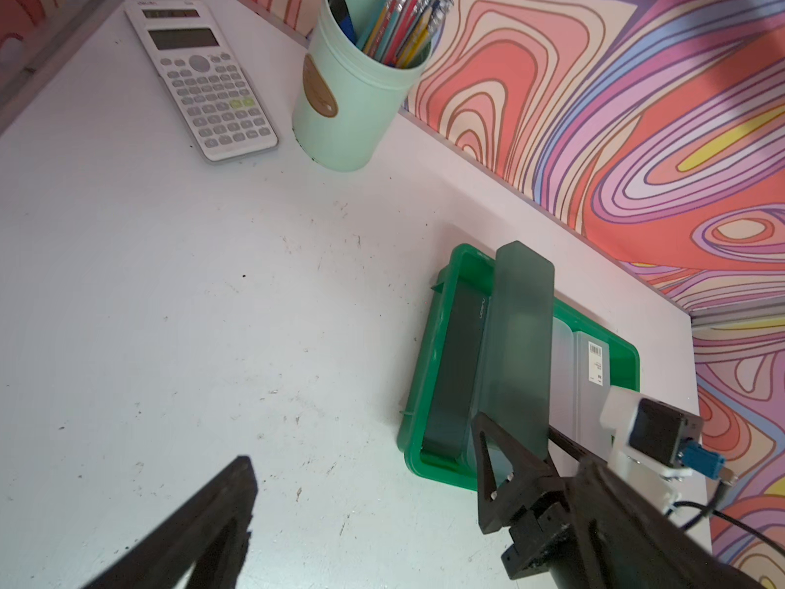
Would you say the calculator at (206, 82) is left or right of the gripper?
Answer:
Left
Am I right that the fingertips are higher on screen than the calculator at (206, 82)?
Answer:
No
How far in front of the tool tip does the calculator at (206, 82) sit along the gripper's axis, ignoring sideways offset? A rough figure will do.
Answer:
13 inches
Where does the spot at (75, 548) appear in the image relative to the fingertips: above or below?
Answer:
Below
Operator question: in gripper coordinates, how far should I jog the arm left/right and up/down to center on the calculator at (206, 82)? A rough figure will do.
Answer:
Left: 9 inches, up: 4 inches
